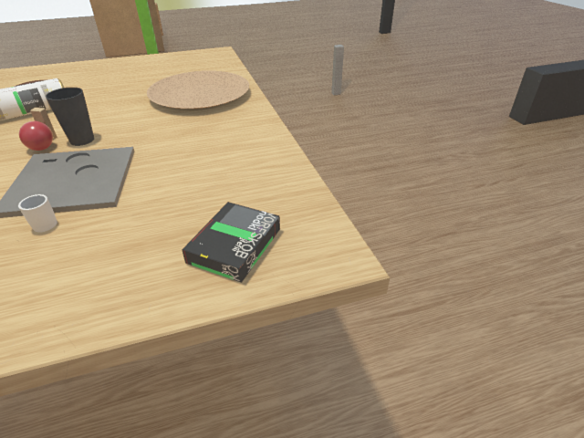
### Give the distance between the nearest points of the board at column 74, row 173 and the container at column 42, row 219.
1.0 cm

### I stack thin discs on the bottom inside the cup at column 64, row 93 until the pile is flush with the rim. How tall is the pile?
7.8 cm

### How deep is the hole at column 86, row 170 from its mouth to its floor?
0.5 cm

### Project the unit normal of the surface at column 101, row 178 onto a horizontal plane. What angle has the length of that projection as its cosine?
90°

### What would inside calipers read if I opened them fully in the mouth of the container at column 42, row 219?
2.7 cm

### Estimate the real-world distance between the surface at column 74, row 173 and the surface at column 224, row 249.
30.6 cm

